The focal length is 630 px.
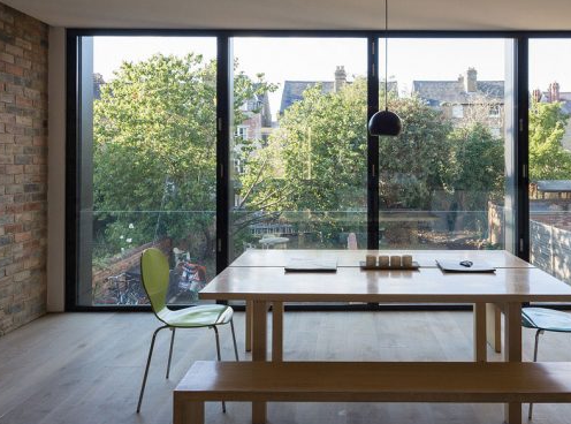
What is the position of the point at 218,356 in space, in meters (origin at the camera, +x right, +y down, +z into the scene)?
(-0.41, 0.89, 3.96)

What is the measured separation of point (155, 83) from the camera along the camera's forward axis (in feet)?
19.3

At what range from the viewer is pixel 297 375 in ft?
8.84

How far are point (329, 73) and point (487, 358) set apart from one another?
9.71 feet

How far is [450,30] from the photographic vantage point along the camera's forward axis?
5547mm

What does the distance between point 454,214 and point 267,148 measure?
1830 mm

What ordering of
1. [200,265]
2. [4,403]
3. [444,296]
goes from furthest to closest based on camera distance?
[200,265] → [4,403] → [444,296]

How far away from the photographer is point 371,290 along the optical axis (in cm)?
295

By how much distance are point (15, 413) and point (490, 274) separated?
2.67 metres

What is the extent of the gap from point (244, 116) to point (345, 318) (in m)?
2.05

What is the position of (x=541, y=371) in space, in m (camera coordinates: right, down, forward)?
(1.12, 0.70, 2.63)

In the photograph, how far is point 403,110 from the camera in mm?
5732

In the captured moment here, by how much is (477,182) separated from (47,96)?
3.96 meters

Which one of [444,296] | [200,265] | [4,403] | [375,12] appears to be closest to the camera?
[444,296]

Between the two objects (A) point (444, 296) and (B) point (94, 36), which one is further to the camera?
(B) point (94, 36)

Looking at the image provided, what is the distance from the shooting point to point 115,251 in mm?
5983

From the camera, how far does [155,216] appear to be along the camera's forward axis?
591 cm

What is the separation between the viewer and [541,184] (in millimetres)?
5611

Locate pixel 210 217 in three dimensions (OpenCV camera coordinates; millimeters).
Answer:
(-672, 47, 5872)

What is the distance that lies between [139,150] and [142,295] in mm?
1331

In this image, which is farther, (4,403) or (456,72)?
(456,72)

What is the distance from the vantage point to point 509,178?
566 cm
